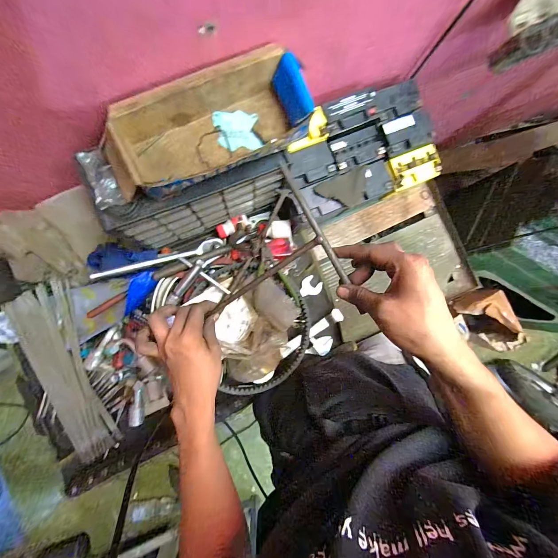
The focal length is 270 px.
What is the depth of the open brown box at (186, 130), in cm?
37.8
